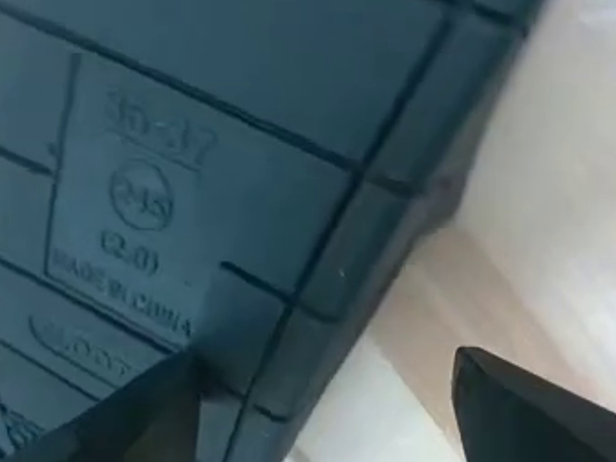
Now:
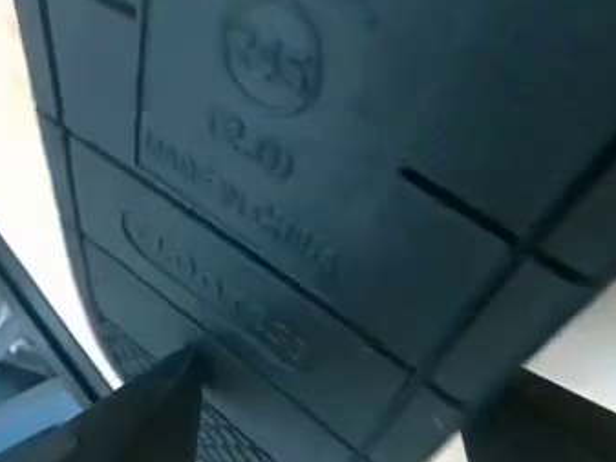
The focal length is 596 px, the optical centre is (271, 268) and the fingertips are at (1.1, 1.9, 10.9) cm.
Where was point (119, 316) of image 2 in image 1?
[21, 405]
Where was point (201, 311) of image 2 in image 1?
[94, 384]
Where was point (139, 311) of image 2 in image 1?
[41, 396]
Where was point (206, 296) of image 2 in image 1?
[98, 371]
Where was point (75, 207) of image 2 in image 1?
out of view
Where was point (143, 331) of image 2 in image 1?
[42, 414]
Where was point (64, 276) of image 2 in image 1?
out of view
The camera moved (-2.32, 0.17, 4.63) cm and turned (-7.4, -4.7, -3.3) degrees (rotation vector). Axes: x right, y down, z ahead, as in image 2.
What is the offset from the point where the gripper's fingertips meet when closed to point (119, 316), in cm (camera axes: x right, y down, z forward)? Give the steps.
Match in image 1: (21, 405)
Lens distortion: small
Corrected for the turn = (21, 405) rotated by (7.4, 4.7, 3.3) degrees = (76, 311)
Shift in x = 76 - 119 = -43 px
Pixels from centre = 76 - 271 = -195 px
Depth = (focal length * move right - pixels from centre * move ahead) / shift = (596 * (-2.32) - (-195) * 4.63) / (-43) = (-1382.72 - (-902.85)) / (-43) = -479.87 / (-43) = 11.2 cm
Right of the camera = (x - centre x) * depth / focal length = (119 - 271) * 11.2 / 596 = -2.9 cm
Down from the camera = (y - centre y) * depth / focal length = (316 - 268) * 11.2 / 596 = 0.9 cm
From the fingertips = (right, down, depth) - fingertips = (-2.9, 0.9, 11.2) - (1.1, 1.9, 10.9) = (-4.0, -1.0, 0.3) cm
Is that point where the fingertips would close? maybe
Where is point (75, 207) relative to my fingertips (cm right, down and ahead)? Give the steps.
Match in image 1: out of view, so can't triangulate
Estimated depth ~ 9.8 cm
Right of the camera = (x - centre x) * depth / focal length = (75 - 271) * 9.8 / 596 = -3.2 cm
Down from the camera = (y - centre y) * depth / focal length = (207 - 268) * 9.8 / 596 = -1.0 cm
From the fingertips = (right, down, depth) - fingertips = (-3.2, -1.0, 9.8) - (1.1, 1.9, 10.9) = (-4.3, -2.9, -1.1) cm
Is that point where the fingertips would close? no
